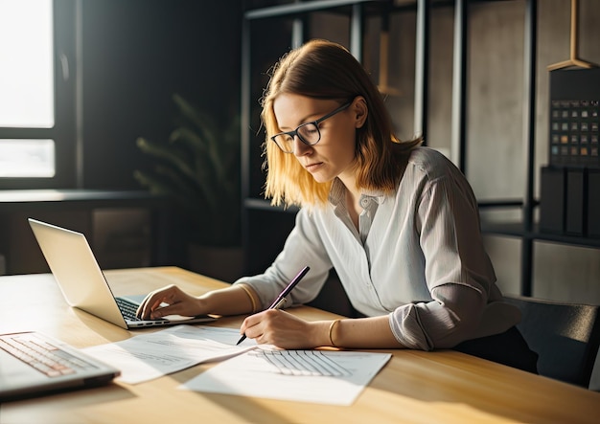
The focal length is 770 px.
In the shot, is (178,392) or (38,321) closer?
(178,392)

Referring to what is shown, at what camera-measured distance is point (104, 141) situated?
433 cm

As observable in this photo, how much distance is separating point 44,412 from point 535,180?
109 inches

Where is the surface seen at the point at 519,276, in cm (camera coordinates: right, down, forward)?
(100, 29, 351)

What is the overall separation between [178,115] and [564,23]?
2.25 m

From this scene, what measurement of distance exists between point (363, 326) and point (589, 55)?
213 centimetres

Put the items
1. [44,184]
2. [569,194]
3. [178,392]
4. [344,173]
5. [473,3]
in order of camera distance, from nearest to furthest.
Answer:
[178,392] → [344,173] → [569,194] → [473,3] → [44,184]

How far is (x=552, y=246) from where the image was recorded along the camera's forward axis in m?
3.39

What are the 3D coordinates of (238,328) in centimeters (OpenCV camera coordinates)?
(-14, 26, 168)

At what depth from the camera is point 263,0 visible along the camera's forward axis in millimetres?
4613

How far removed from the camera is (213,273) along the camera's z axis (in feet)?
14.1

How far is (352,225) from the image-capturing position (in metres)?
1.86

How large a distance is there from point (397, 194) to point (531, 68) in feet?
4.26

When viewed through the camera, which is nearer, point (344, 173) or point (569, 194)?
point (344, 173)

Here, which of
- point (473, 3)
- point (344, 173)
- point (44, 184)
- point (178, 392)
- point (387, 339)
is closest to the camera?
point (178, 392)

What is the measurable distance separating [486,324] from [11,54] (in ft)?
10.7

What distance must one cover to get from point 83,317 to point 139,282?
1.36 feet

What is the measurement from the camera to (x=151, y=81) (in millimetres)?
4453

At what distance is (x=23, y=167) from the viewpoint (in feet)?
13.7

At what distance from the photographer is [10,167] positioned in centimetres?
411

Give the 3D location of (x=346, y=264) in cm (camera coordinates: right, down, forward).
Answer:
(12, 13, 191)

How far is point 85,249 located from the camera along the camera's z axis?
5.20 ft
